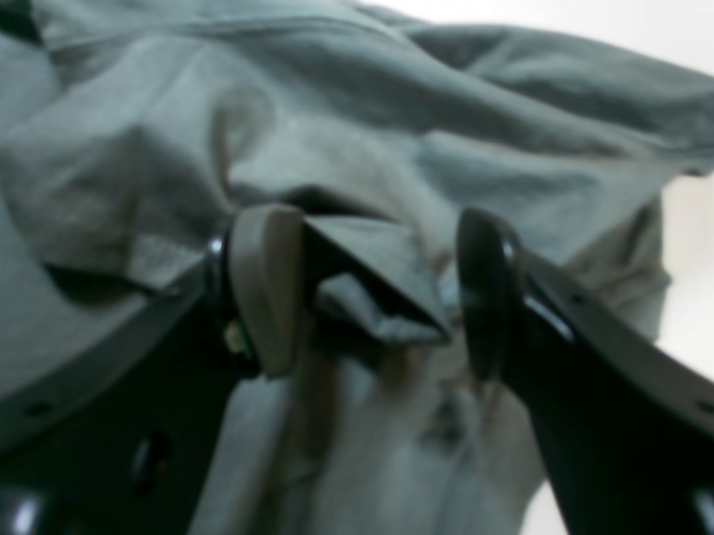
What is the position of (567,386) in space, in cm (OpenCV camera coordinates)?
(3.6, 2.0, 6.8)

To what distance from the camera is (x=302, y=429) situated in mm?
109

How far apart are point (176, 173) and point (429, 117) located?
8.4cm

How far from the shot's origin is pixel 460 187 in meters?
0.137

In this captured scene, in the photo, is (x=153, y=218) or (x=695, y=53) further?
(x=695, y=53)

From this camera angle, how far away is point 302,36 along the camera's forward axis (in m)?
0.135

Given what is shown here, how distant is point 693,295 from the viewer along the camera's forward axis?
158 millimetres

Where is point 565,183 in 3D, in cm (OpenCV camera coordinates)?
(7.2, -2.9, 13.6)

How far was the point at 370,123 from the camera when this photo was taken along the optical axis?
0.463 ft

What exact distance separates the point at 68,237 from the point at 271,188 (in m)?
0.056

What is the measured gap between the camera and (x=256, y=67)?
13.8 cm

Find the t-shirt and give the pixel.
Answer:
(378, 312)

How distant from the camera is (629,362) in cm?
5.8

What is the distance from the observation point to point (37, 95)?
128 mm

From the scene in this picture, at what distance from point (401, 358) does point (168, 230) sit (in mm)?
77

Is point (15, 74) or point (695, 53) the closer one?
point (15, 74)

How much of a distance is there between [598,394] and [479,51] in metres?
0.133

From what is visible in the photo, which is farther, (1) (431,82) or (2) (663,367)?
(1) (431,82)
